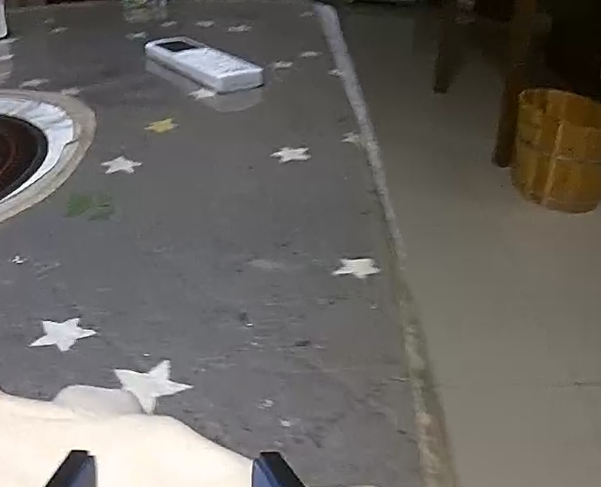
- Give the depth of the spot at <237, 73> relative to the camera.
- 55.8 cm
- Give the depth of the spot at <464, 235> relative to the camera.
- 174.5 cm
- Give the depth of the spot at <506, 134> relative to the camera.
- 207.1 cm
